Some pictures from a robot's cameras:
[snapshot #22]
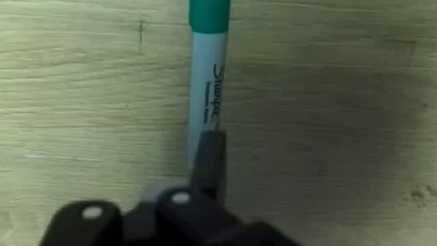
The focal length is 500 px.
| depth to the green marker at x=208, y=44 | 26.2 centimetres |
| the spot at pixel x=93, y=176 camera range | 30.9 centimetres |
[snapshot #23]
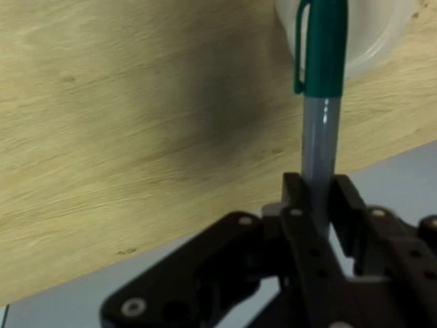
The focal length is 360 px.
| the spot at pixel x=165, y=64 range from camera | 36.5 centimetres |
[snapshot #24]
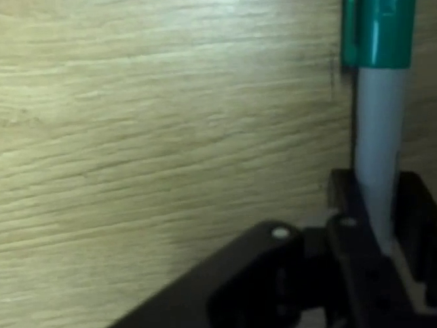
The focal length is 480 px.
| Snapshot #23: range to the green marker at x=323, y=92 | 14.3 centimetres |
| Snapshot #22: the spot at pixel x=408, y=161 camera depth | 31.2 centimetres |
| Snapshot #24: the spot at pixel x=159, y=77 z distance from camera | 18.0 centimetres |
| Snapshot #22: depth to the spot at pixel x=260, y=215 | 32.4 centimetres |
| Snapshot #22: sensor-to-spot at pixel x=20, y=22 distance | 27.2 centimetres |
